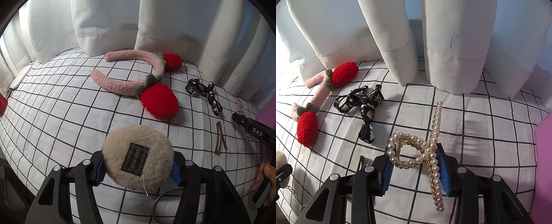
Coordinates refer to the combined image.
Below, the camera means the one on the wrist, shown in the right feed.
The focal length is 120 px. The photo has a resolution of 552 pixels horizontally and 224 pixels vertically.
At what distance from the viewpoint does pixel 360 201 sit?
4.4 centimetres

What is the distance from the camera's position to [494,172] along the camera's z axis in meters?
0.107

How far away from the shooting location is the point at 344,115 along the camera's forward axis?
0.173 m

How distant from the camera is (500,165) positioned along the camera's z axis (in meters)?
0.110

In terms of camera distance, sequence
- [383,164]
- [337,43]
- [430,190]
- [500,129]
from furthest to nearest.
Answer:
1. [337,43]
2. [500,129]
3. [430,190]
4. [383,164]

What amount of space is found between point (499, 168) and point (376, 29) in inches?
9.17

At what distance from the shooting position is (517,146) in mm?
118

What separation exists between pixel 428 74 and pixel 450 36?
8.0cm

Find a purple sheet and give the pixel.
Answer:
(551, 161)

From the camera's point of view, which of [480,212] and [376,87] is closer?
[480,212]

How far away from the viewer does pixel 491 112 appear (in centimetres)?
15.2

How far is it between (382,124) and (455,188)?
0.124m

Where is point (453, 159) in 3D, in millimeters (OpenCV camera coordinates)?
(31, 37, 86)

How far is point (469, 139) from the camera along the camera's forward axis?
0.135 meters

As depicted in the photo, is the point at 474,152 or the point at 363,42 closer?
the point at 474,152

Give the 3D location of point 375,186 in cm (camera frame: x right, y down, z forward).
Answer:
(-2.4, 4.6, 6.1)

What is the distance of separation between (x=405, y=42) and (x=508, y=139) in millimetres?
192

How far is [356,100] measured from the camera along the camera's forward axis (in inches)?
6.65
